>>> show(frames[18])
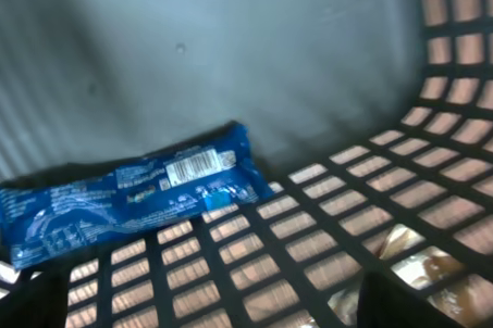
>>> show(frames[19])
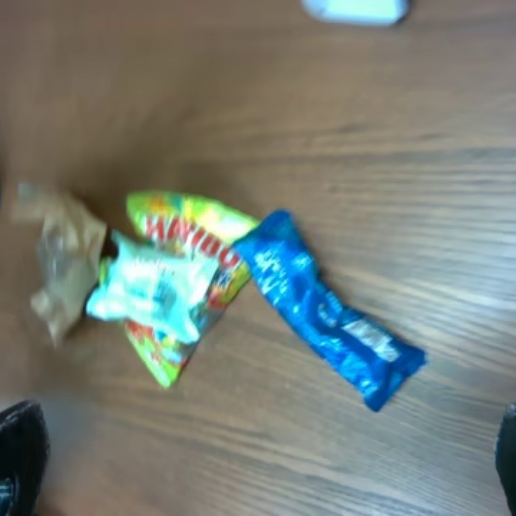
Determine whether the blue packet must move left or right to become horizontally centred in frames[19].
Left.
